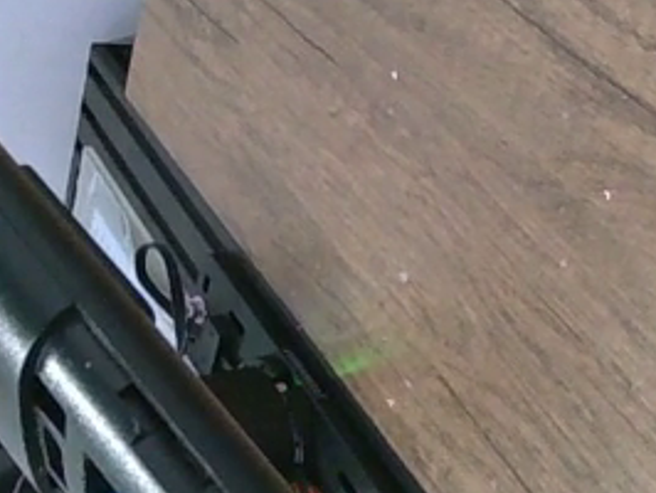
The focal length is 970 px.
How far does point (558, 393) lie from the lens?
0.320 meters

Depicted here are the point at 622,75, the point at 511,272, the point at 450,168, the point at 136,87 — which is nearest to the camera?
the point at 622,75

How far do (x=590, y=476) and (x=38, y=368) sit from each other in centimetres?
25.7

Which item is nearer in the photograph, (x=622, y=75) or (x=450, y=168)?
(x=622, y=75)

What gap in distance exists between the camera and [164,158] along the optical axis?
0.563 meters

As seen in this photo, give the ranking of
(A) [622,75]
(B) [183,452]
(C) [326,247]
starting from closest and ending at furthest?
(B) [183,452]
(A) [622,75]
(C) [326,247]

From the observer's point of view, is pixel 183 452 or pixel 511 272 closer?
pixel 183 452

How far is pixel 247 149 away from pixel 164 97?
98 mm

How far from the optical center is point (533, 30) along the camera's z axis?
0.317m

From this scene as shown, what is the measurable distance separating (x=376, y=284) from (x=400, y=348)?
0.095 feet

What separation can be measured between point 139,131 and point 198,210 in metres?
0.091

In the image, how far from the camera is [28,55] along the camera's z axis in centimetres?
63.0

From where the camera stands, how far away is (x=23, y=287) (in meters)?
0.091

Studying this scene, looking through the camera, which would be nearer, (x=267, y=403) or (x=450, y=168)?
(x=450, y=168)

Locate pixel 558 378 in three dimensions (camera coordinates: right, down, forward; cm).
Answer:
(7.7, 4.4, 32.0)

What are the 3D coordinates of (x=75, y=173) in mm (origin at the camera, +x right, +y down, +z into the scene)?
(-179, -51, 690)

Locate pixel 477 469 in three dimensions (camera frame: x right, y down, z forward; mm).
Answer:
(56, 84, 358)

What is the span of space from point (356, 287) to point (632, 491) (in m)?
0.154

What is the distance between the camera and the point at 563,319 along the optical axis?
317 mm

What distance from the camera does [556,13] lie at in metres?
0.308

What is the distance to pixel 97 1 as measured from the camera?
2.063ft

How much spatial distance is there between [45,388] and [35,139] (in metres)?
0.615

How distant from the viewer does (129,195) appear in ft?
1.984
